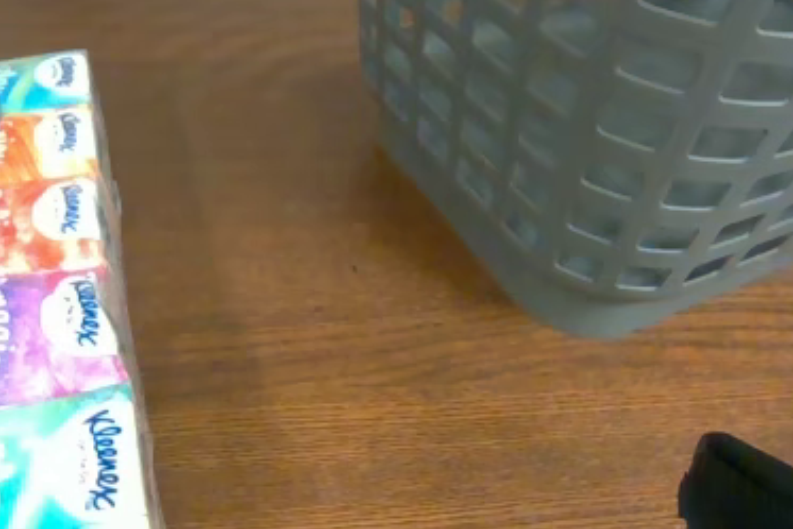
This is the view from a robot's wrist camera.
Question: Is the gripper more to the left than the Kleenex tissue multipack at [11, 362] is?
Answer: Nope

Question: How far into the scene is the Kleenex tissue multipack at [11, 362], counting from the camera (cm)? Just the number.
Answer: 20.8

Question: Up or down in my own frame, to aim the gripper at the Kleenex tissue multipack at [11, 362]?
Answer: down

